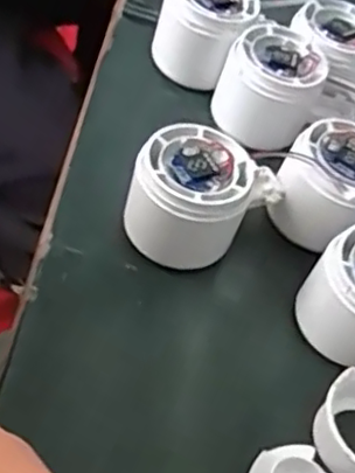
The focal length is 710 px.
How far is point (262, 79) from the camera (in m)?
0.41
